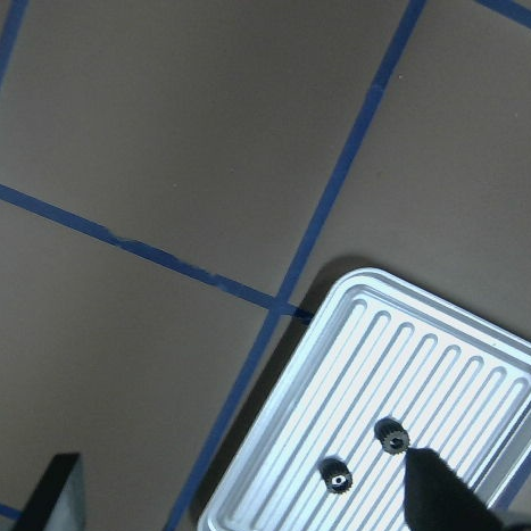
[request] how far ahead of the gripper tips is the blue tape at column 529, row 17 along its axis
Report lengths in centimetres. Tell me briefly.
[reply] Approximately 20.9 cm.
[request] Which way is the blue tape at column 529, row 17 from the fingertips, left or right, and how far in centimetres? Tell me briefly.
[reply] Maybe 20.2 cm right.
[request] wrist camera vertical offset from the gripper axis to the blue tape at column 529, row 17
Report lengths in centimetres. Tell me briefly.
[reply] 20.6 cm up relative to the gripper axis.
